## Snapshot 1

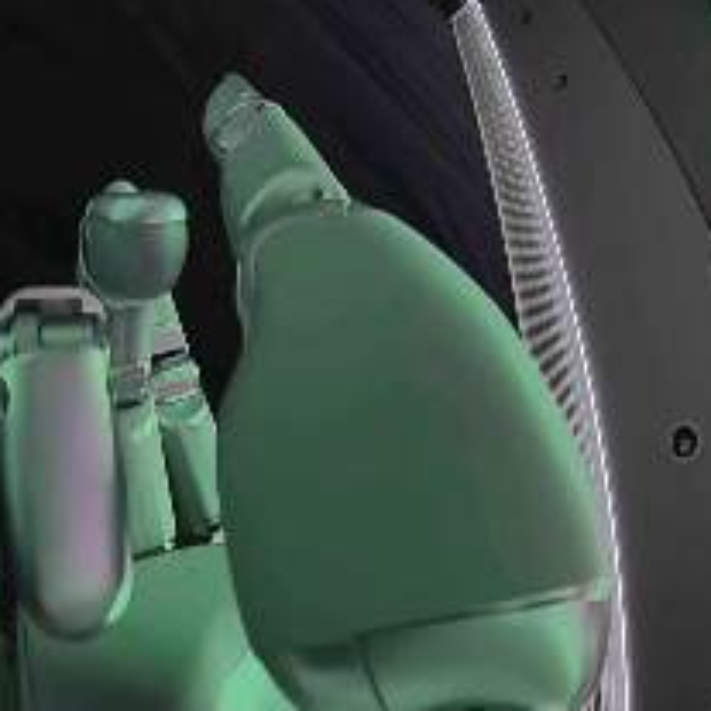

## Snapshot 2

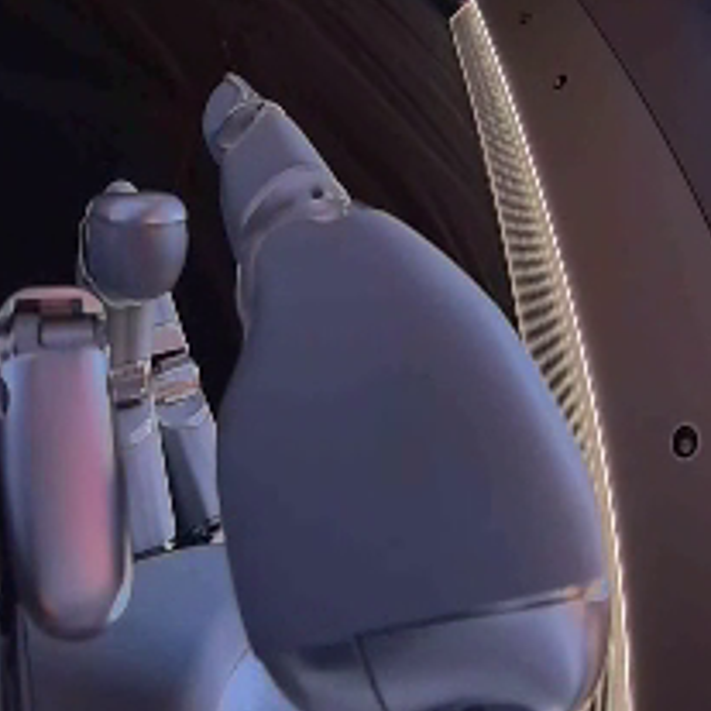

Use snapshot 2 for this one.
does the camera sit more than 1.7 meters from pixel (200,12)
no
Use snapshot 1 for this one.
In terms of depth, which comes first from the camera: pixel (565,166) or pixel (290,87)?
pixel (290,87)
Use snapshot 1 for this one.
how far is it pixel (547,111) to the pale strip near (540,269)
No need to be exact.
0.7 meters
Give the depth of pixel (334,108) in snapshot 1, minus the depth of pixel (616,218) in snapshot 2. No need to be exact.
-0.3 meters
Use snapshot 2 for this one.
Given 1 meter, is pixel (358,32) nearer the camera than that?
no
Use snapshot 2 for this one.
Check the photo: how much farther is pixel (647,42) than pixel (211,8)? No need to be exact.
0.6 meters
